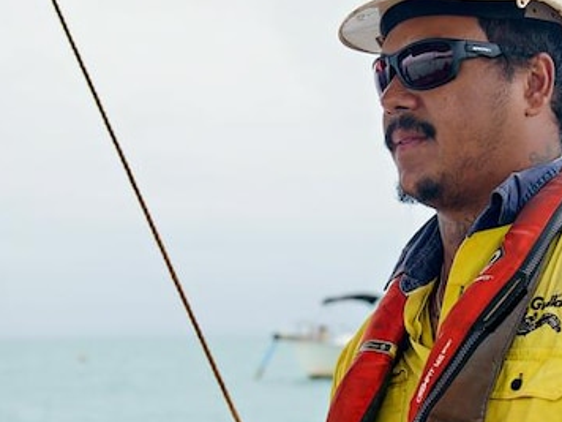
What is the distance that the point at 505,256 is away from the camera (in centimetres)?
155

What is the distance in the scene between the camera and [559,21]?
187 cm

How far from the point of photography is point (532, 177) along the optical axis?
172 cm

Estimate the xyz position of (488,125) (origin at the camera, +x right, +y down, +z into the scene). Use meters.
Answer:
(0.35, -0.14, 1.82)

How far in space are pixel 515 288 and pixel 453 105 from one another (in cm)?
42

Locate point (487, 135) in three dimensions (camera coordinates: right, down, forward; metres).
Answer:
(0.35, -0.13, 1.82)

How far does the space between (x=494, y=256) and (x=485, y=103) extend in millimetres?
330

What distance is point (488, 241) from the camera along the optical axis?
1.70 metres

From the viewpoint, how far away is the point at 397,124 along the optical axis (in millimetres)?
1889

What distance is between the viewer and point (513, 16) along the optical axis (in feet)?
5.99

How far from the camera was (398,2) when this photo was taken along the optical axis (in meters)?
1.91

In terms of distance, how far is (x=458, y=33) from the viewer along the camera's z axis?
5.98 feet

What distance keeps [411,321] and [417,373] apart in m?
0.10

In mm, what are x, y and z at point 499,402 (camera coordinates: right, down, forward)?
(302, 263, 1466)

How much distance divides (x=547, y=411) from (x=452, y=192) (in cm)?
55

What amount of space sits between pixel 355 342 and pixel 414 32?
1.91 feet

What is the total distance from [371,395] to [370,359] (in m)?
0.07

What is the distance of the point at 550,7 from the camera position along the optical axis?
1.84m
